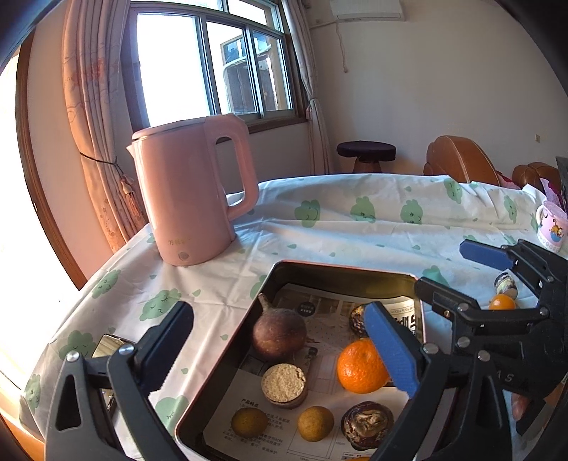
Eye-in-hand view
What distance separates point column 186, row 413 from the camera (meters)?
0.101 m

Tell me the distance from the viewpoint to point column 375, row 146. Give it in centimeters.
178.1 cm

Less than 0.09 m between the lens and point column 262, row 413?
no

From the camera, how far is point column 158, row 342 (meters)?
0.073 m

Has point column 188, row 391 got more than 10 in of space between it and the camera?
no

